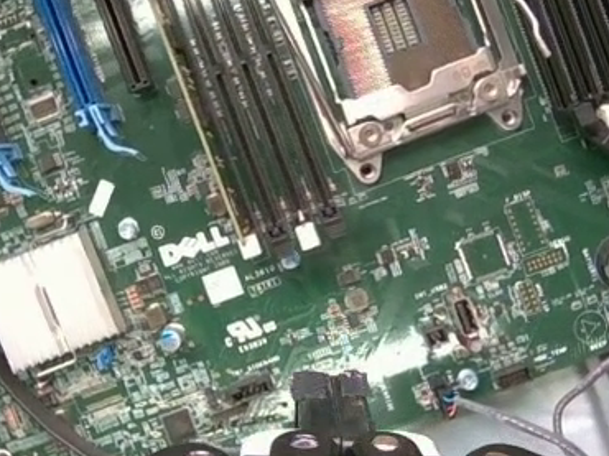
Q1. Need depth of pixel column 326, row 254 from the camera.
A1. 25 cm

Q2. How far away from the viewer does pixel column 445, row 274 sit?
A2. 25 cm

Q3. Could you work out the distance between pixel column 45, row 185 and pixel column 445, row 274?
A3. 16 cm

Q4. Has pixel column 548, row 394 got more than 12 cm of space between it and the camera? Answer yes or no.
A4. yes

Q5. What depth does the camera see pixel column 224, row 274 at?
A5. 25 cm

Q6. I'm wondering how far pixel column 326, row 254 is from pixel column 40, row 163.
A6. 12 cm

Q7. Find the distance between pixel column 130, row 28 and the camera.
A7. 23 cm

